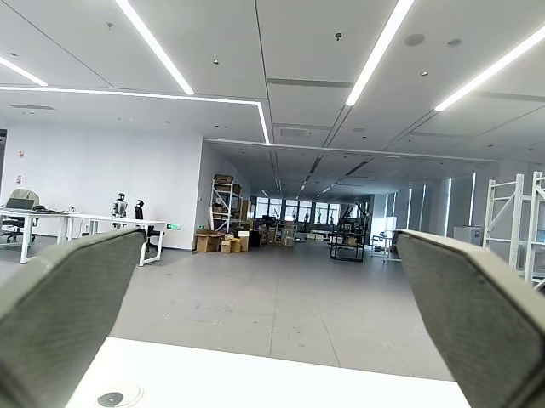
Q1. Determine whether the spot at column 93, row 322 is positioned at a distance of less than 3 cm from the camera. Answer yes or no.
A1. No.

Q2. distance camera the spot at column 429, row 263
Answer in cm. Roughly is fine. Just the number.
A2. 7

Q3. Of the two, the spot at column 108, row 362 and the spot at column 487, row 294, which is closest to the camera?
A3. spot at column 487, row 294

Q4. How much distance lies between the spot at column 108, row 362 and the spot at column 93, row 322, point to point, in cm? Roughly is fine. Just the number.
A4. 43

Q5. Need depth of the spot at column 85, row 370 from the camera. Answer in cm. Roughly is fine. Just the number.
A5. 6

